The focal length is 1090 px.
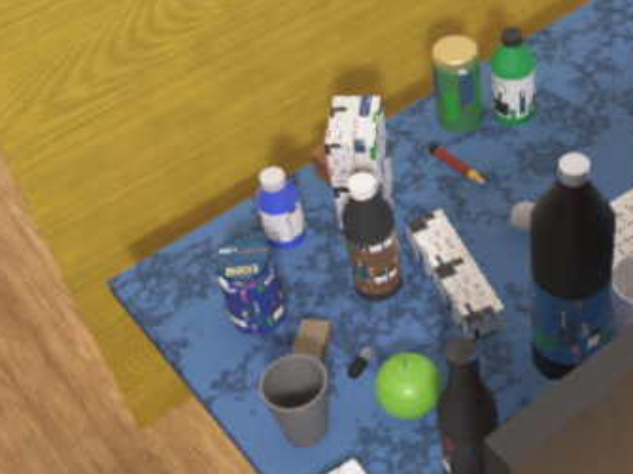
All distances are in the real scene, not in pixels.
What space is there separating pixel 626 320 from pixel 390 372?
0.896ft

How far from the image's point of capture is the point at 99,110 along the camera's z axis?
158.6 centimetres

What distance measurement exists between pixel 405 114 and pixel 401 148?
0.233 feet

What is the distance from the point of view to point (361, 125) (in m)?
1.309

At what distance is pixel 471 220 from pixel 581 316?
1.030 feet

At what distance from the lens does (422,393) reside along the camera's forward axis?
3.879 ft

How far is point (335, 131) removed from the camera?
4.294 ft

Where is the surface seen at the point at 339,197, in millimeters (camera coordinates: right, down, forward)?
(29, -49, 1362)

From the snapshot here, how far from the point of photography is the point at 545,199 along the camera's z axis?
1063mm

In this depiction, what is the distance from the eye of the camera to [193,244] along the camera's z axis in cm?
145.8

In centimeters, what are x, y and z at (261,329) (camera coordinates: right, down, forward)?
(-6.3, 11.0, 132.7)

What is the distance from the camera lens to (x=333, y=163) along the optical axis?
1318 mm

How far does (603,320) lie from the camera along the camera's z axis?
3.784 feet

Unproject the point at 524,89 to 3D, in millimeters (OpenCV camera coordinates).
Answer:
(285, -203, 1472)

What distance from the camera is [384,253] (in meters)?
1.286
